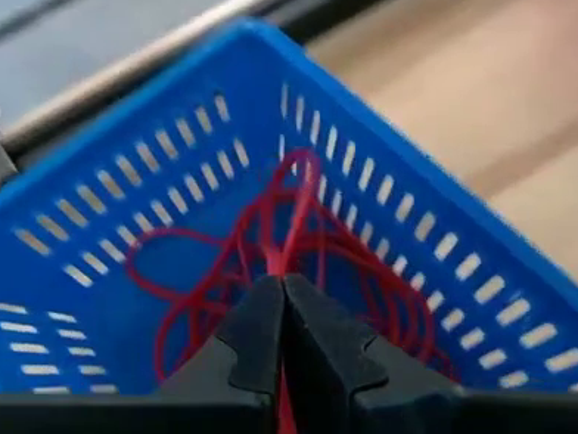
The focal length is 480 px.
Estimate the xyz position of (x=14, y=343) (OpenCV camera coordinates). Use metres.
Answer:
(-0.072, 0.033, 0.118)

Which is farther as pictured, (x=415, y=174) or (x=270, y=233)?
(x=270, y=233)

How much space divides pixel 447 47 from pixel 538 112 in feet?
0.142

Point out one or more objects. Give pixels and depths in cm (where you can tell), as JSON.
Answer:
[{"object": "blue basket", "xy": [134, 226], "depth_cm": 15.5}, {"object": "red strand", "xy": [285, 405]}]

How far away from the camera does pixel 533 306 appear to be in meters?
0.108

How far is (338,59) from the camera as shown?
0.200 meters

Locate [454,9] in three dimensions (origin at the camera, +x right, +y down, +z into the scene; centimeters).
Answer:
(6.9, -8.6, 20.6)

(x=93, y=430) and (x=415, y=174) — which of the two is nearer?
(x=93, y=430)

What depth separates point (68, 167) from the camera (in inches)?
4.91

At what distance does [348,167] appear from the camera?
137mm

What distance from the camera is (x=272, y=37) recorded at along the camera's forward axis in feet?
0.431

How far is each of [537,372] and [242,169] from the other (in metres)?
0.108

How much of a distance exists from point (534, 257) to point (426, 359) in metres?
0.056

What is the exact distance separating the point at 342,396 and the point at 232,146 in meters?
0.112

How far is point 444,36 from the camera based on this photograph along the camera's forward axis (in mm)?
201

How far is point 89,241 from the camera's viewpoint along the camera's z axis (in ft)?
0.482

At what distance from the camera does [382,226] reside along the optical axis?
14.0cm

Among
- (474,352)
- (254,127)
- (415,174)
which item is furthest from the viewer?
(254,127)
